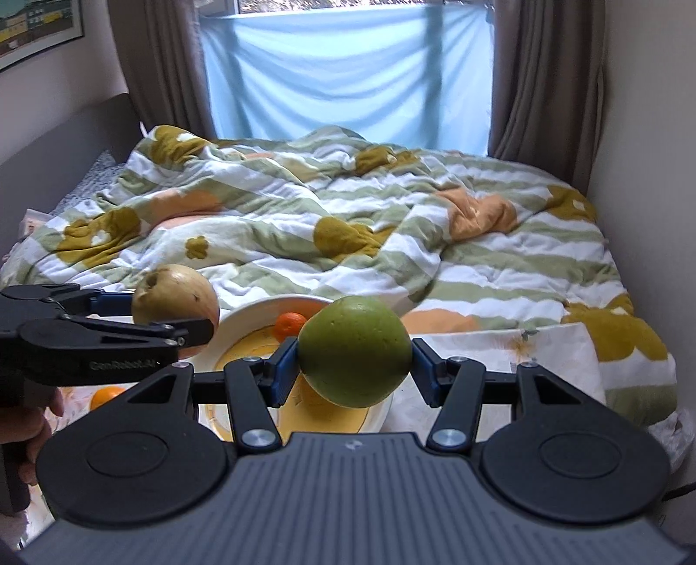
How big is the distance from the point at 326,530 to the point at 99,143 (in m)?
1.672

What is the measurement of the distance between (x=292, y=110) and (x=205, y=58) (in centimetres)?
51.6

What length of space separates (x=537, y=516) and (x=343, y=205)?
2.866ft

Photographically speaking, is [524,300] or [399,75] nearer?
[524,300]

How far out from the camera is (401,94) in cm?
123.5

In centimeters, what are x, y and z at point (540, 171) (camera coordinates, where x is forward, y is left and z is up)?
(102.7, -70.1, 35.8)

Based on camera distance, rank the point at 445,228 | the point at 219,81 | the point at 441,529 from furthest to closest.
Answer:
the point at 219,81 → the point at 445,228 → the point at 441,529

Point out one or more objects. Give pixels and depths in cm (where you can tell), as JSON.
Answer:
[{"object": "bowl", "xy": [244, 324], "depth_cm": 32.9}, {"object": "green apple", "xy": [355, 351], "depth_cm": 11.4}, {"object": "orange", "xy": [107, 397]}, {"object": "small tangerine", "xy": [289, 325], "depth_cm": 30.9}]

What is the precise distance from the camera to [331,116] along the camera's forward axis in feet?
4.441

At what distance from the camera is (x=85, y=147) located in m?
1.000

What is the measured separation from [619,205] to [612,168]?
14.0 centimetres

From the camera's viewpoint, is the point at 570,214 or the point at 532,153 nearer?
the point at 570,214

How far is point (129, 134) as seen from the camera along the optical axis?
124.3 centimetres

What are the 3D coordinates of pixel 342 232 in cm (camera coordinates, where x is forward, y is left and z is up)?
(70.7, 2.0, 7.7)

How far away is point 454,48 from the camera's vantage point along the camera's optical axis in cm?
105.3

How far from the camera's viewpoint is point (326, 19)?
1.067 m

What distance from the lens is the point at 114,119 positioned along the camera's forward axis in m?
1.132

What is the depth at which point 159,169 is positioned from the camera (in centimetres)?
94.8
